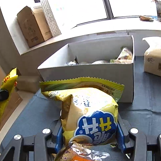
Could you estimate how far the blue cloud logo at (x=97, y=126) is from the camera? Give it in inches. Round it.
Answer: Around 3 in
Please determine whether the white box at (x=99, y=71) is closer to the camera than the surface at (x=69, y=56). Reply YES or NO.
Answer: YES
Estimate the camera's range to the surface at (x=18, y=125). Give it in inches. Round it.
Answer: Around 12 in
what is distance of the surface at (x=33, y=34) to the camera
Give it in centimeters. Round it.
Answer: Around 80 cm
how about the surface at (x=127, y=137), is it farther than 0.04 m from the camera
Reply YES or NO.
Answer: YES
